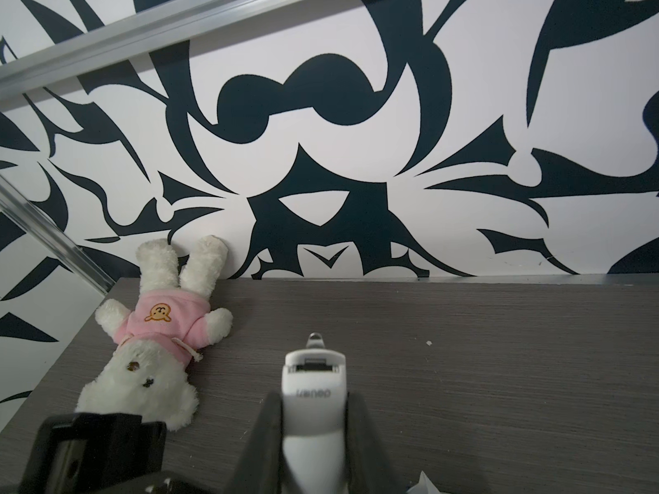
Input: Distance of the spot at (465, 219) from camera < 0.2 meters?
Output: Nope
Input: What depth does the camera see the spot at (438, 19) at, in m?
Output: About 0.272 meters from the camera.
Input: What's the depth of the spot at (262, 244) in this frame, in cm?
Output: The camera is 52.8 centimeters from the spot at (262, 244).
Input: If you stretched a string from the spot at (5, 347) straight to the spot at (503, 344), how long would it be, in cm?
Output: ~89.6 centimeters
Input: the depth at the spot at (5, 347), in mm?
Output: Somewhere near 526 millimeters.
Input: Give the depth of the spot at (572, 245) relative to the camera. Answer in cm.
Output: The spot at (572, 245) sits about 41.2 centimeters away.
